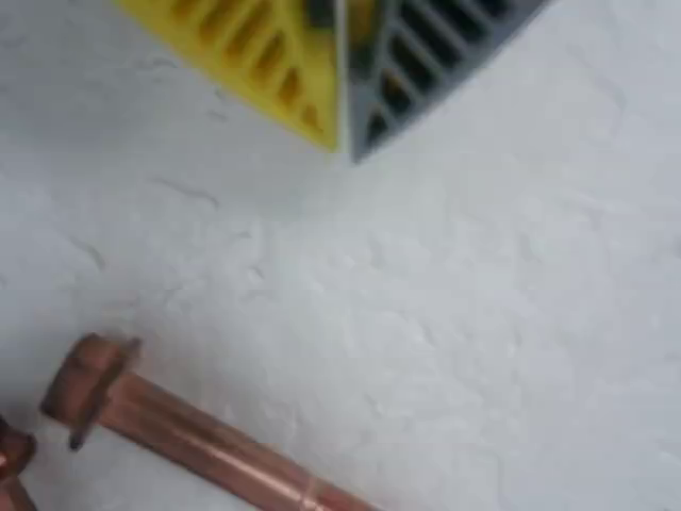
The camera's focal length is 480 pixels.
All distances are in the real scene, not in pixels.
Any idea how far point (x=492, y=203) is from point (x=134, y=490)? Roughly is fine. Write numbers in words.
five inches
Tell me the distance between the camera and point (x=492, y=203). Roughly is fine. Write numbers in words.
six inches
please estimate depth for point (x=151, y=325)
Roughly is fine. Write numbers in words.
six inches
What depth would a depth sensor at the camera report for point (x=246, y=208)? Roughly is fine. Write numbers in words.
six inches
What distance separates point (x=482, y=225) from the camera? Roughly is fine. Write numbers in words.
six inches
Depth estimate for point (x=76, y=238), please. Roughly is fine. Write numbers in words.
six inches
